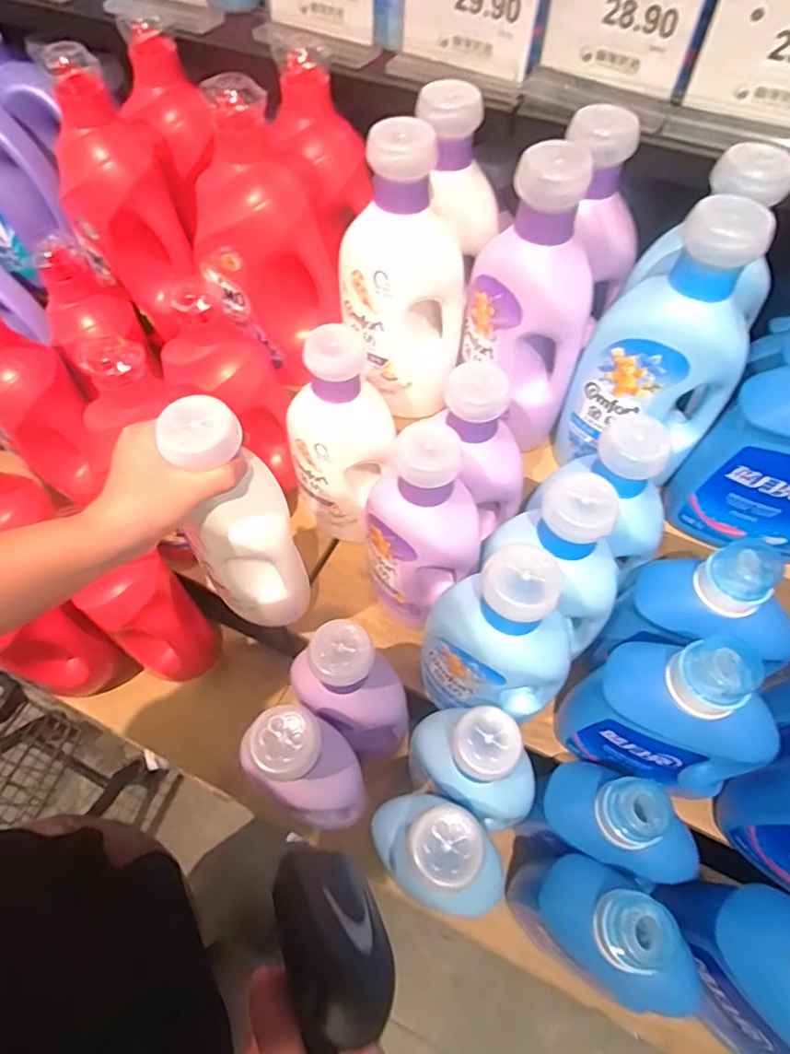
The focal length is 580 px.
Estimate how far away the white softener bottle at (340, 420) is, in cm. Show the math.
Edges: (362, 339), (317, 522)
Actual size ≈ 22.8 cm
Size in the image = √((362 - 317)² + (522 - 339)²) = 188 px
Distance from the camera = focal length × actual size / size in the image = 580 × 22.8 / 188 = 70.3 cm
